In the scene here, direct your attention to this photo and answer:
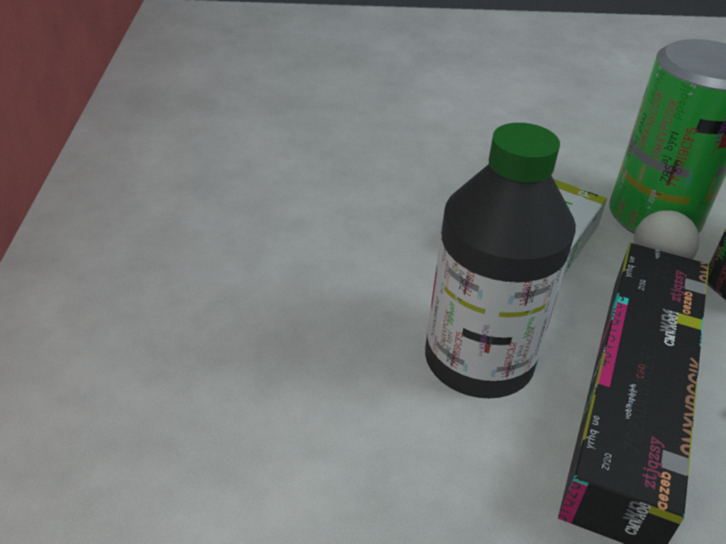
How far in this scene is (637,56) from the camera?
73.8 centimetres

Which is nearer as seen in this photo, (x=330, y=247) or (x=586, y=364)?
(x=586, y=364)

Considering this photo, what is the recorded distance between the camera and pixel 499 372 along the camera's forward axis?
1.253 ft

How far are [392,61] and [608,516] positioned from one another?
1.635 feet

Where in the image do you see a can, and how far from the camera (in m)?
(676, 137), 0.454 m

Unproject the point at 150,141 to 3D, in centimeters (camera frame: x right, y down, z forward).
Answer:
(-16.9, -10.4, 57.9)

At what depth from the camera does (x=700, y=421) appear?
1.278ft

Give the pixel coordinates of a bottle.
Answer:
[500, 267]

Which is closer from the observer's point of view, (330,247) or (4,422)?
(4,422)

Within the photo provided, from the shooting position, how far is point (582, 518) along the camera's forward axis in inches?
13.16

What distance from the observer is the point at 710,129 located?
17.47 inches

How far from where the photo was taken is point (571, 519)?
33.8 centimetres

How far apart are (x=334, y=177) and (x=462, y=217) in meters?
0.225

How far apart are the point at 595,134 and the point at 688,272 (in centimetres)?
22.1

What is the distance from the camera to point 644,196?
489 millimetres

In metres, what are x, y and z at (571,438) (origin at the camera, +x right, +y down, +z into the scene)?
(0.108, 0.086, 0.378)

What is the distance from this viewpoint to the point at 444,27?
2.538ft

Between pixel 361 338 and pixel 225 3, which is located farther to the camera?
pixel 225 3

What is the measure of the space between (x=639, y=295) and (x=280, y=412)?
0.691ft
